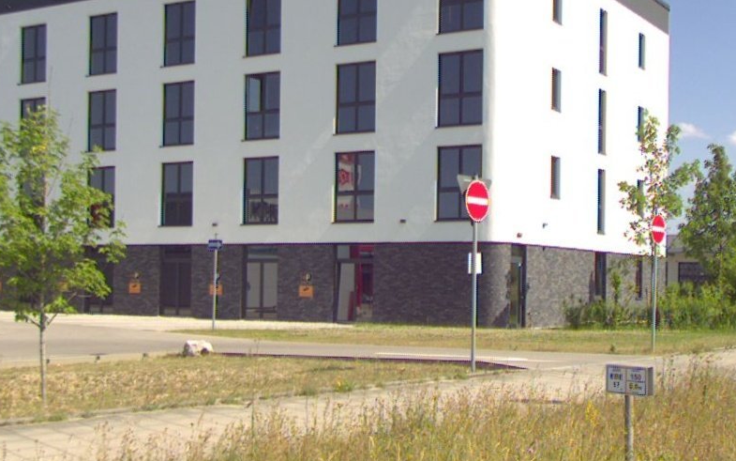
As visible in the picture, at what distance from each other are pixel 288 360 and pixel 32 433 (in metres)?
9.34

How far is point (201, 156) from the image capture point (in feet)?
122

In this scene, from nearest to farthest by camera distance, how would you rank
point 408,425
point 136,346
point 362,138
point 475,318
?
point 408,425 → point 136,346 → point 475,318 → point 362,138

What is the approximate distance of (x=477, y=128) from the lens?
32127mm

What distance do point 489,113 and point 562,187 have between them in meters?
5.09

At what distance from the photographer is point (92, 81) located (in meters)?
40.1

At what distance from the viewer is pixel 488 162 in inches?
1255

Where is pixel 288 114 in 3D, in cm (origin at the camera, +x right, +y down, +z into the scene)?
(-303, -422, 3558)

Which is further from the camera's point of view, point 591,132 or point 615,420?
point 591,132

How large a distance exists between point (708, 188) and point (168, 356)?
2406 centimetres

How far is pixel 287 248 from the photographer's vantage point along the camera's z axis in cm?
3529

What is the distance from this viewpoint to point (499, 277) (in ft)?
104

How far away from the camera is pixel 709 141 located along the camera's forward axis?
3567 centimetres

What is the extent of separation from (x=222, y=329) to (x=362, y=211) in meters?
7.74

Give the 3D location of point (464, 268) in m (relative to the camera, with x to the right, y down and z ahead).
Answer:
(3.31, 1.26, 32.07)

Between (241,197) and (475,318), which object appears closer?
(475,318)

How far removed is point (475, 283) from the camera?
3186 cm

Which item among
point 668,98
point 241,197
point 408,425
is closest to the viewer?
point 408,425

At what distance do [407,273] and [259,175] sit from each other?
24.9ft

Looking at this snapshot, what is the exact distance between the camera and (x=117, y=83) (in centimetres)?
3948

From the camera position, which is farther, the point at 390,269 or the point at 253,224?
the point at 253,224

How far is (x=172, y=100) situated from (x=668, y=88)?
23.2 meters

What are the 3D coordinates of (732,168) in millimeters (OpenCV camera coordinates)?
(13842, -2231, 35762)
